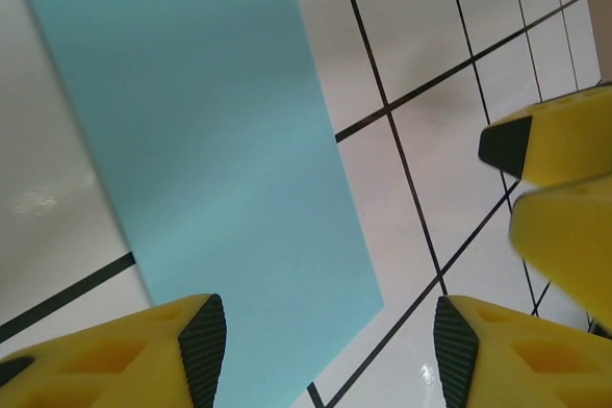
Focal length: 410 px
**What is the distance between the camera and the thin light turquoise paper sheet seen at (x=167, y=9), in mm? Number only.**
134

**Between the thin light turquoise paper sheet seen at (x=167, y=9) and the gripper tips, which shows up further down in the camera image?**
the gripper tips

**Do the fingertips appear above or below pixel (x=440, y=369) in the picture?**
above

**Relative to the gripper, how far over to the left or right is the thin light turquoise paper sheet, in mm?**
53 to the left

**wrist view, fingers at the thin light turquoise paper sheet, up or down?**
up

